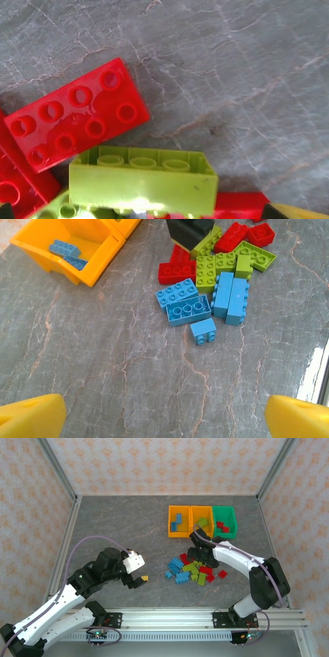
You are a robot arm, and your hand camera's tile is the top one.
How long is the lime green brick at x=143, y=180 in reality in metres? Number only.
0.064
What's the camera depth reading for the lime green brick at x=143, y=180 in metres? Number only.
0.108
